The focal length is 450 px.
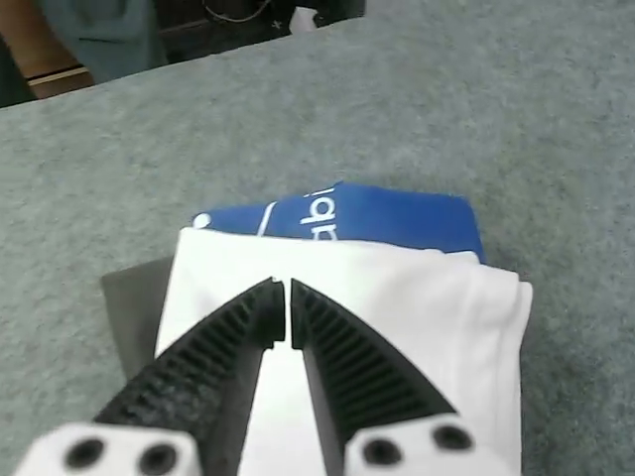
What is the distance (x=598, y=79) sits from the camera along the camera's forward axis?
359mm

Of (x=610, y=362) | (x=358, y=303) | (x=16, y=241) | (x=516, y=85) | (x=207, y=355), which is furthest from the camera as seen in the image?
(x=516, y=85)

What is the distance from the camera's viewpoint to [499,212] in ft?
1.027

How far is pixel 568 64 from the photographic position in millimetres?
367

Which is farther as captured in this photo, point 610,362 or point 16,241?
point 16,241

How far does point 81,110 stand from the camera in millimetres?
365

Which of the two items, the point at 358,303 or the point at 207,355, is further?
the point at 358,303

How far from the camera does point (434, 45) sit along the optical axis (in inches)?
15.06

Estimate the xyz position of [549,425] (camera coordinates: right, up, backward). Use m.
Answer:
(0.134, -0.109, -0.256)

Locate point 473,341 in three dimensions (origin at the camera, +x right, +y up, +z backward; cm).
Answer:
(7.4, -5.0, -20.7)

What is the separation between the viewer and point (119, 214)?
0.324 m

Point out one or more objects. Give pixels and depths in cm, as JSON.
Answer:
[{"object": "white shirt", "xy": [397, 327], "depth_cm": 20.8}, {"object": "blue shirt", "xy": [376, 213], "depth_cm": 23.3}]

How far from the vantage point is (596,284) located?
0.947ft

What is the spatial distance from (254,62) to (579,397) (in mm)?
336

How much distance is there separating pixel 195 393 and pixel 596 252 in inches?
11.67

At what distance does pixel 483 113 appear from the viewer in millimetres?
350

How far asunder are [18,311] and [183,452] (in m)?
0.281

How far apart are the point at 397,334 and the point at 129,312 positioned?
0.156m
